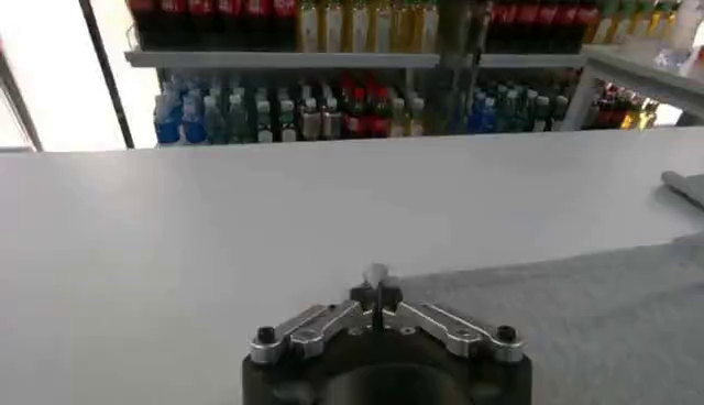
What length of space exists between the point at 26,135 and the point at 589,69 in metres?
2.29

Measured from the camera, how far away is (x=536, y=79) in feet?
4.14

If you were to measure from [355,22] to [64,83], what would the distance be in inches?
54.52

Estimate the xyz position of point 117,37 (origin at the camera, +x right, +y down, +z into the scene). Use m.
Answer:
(-0.995, -0.713, 1.517)

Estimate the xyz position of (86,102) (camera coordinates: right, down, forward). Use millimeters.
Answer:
(-1217, -475, 1642)

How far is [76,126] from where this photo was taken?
1696 mm

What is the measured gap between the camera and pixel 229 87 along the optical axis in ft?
3.51

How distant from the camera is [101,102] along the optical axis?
65.20 inches

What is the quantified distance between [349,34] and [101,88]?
49.46 inches

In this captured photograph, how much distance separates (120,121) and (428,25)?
90.9 centimetres

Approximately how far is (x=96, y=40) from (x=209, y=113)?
0.32 m

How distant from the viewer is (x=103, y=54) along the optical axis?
0.88 metres

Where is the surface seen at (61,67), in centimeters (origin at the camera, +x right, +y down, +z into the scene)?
(-124.5, -59.4, 153.6)

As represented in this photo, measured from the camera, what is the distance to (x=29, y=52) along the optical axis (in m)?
1.48

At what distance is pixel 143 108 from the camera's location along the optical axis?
1707mm

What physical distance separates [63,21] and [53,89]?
30.9 centimetres

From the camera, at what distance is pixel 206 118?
107.8 centimetres

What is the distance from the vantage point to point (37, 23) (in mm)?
1431
